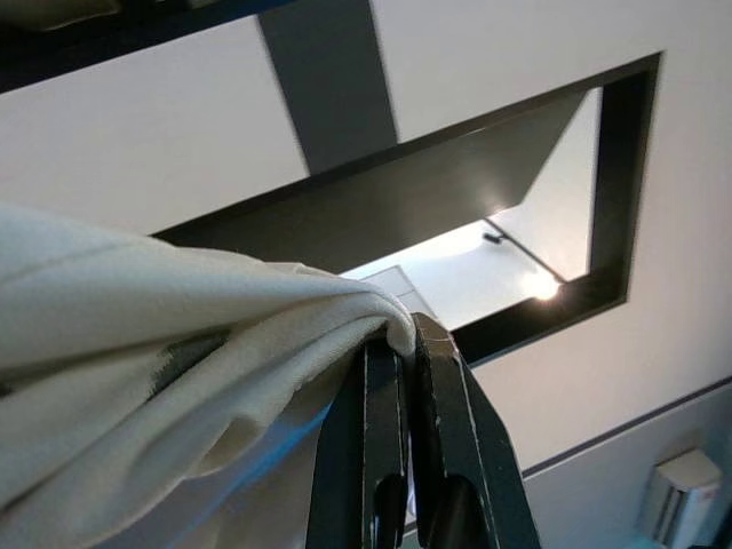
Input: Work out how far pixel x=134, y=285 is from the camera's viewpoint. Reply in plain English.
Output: It's roughly 0.071 m from the lens.
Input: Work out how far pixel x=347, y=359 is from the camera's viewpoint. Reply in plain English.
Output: It's roughly 0.087 m from the lens.
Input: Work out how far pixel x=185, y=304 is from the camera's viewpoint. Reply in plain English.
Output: It's roughly 0.075 m from the lens.
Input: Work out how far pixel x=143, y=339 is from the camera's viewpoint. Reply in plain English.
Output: It's roughly 0.074 m from the lens.
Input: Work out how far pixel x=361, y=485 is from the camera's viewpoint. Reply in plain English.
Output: It's roughly 0.065 m from the lens.
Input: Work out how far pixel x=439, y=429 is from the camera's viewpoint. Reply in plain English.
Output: It's roughly 0.072 m from the lens.
